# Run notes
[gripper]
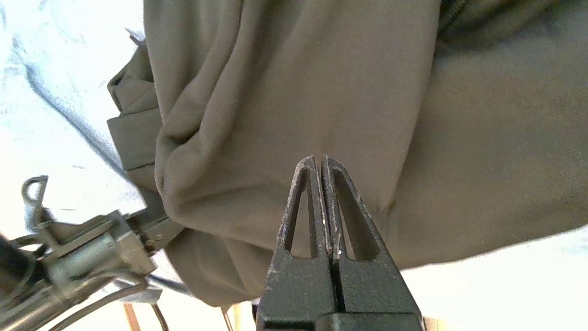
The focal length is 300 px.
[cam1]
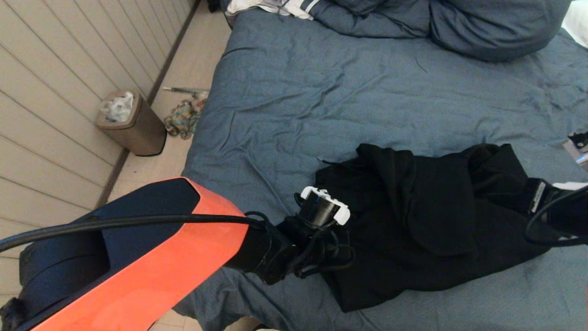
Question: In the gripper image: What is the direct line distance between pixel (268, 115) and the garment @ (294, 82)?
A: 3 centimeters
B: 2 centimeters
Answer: A

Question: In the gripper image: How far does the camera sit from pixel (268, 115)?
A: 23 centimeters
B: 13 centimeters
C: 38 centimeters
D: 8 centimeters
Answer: A

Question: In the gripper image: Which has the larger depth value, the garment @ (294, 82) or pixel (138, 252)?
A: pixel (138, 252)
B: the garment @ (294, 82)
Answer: A

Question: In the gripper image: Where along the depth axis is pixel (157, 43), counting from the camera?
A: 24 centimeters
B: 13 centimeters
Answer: A

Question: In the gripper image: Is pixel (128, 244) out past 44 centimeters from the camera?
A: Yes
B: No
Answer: B

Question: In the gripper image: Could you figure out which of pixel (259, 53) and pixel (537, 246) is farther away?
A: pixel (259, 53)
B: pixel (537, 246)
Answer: B

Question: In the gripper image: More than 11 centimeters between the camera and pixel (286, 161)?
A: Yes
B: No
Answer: A

